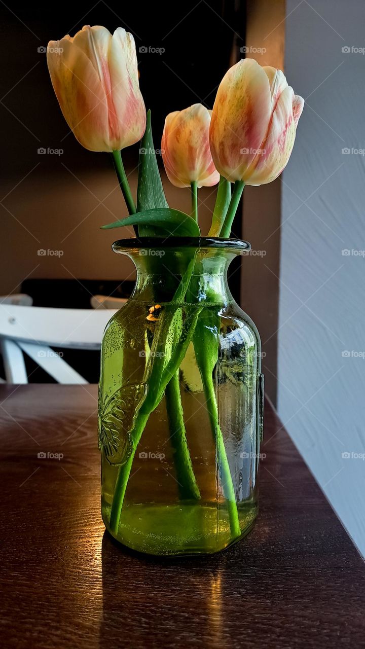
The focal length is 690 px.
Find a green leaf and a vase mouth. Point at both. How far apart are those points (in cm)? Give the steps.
Green leaf: at (149, 179), depth ≈ 44.5 cm
Vase mouth: at (182, 244), depth ≈ 41.9 cm
Offset across the image ≈ 4.9 cm
Depth offset = 44.5 - 41.9 = 2.6 cm
Straight-line distance = sqrt(offset across the image^2 + depth offset^2) = sqrt(4.9^2 + 2.6^2) = 5.5 cm
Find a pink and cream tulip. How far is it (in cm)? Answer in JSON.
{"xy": [99, 87], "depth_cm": 40.9}
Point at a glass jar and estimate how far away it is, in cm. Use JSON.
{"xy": [179, 403], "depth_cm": 45.1}
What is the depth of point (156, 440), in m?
0.451
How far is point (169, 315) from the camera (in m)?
0.438
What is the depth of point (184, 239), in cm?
41.8
